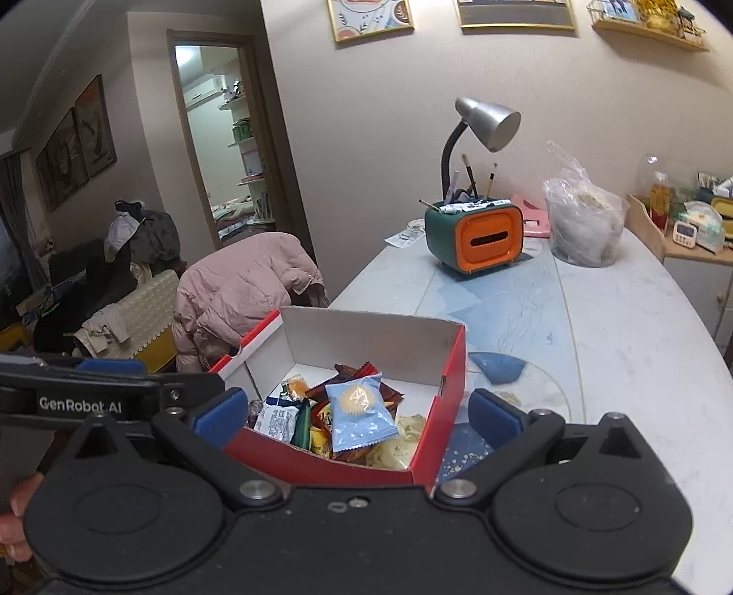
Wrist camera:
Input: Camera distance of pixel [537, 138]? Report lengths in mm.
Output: Somewhere near 897 millimeters.
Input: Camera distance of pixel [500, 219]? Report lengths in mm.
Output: Somewhere near 669 millimeters.
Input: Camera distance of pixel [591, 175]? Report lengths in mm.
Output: Somewhere near 865 millimeters.
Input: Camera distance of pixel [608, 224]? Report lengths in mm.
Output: Somewhere near 608 millimeters.
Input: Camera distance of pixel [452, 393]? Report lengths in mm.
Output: Somewhere near 362 millimeters.
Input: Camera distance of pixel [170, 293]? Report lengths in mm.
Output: Somewhere near 1736 millimeters.
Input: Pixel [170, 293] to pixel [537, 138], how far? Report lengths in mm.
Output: Around 1913 millimeters, point to point.
